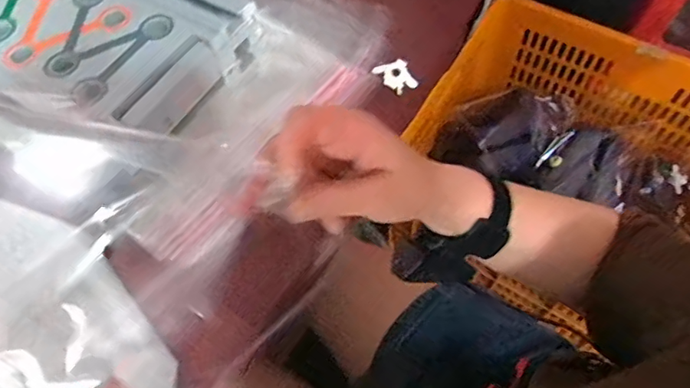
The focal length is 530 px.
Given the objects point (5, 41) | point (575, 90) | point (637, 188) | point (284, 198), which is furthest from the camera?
point (575, 90)

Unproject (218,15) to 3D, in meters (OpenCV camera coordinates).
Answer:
(-0.147, -0.207, 0.620)

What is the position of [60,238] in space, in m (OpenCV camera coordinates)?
(-0.296, 0.047, 0.554)

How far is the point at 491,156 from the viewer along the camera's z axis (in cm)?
106.3

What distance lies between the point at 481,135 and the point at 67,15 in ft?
2.449

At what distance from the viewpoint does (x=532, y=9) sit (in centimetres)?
110.5

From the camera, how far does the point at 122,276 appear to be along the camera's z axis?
1.764ft

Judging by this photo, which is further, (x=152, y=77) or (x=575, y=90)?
(x=575, y=90)

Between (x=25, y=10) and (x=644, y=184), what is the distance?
3.647ft

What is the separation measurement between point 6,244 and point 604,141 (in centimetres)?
102.0

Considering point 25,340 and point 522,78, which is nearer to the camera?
point 25,340

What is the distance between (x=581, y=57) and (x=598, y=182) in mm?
289

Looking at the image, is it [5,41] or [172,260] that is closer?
[172,260]

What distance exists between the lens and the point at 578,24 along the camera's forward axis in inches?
42.45

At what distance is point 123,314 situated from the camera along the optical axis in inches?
19.96

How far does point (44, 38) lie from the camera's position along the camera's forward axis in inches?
24.14

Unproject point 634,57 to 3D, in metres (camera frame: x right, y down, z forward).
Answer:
(0.577, -0.273, 1.063)

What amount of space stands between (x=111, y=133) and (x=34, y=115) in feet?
0.281

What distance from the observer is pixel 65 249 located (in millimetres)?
549

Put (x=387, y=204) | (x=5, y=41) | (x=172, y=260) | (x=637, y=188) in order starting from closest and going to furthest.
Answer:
(x=387, y=204)
(x=172, y=260)
(x=5, y=41)
(x=637, y=188)

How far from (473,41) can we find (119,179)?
921 mm

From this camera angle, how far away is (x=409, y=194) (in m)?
0.339

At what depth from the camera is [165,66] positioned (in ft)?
1.928
